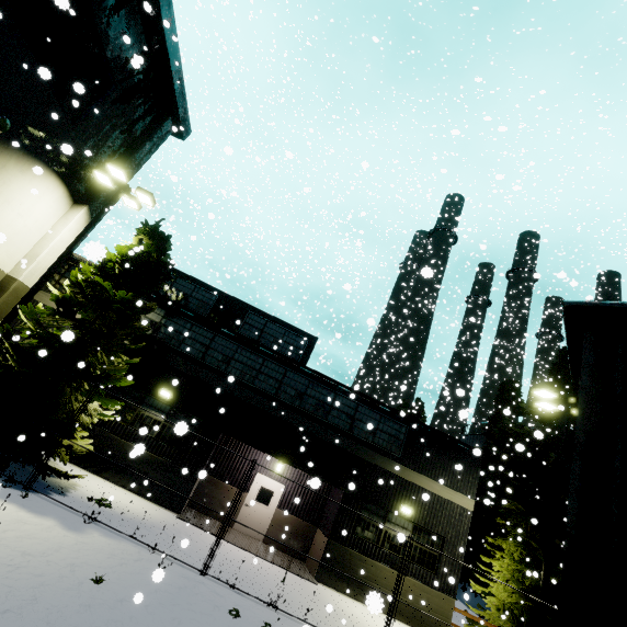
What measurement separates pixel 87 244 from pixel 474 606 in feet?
95.8

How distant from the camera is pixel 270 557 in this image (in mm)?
14541

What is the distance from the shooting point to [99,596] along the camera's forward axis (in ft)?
21.7

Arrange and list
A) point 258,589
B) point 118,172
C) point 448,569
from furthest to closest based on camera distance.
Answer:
1. point 448,569
2. point 118,172
3. point 258,589

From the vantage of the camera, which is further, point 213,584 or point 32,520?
point 213,584

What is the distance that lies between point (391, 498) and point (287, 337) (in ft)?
32.3

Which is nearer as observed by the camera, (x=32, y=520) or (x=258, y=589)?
(x=32, y=520)

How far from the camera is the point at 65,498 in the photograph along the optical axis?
10372 millimetres

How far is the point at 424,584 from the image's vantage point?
50.0 ft

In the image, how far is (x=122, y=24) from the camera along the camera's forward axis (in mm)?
12145

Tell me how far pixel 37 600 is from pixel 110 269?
1041 cm

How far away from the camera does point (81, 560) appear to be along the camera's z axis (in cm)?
751

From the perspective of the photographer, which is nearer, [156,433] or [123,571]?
[123,571]

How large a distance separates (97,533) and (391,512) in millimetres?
11824

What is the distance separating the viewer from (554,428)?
86.7ft

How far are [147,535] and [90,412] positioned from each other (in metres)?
4.39

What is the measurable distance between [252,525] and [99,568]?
10092 mm

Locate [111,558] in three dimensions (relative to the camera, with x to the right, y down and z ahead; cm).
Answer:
(-468, 565, 821)

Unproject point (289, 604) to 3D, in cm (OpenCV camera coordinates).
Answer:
(-73, 869, 1078)

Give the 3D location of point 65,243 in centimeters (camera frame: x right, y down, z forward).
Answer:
(-1011, -283, 1398)

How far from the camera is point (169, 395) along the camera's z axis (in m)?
15.5

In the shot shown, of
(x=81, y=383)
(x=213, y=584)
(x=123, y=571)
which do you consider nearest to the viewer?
(x=123, y=571)

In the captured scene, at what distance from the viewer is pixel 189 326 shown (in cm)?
1701
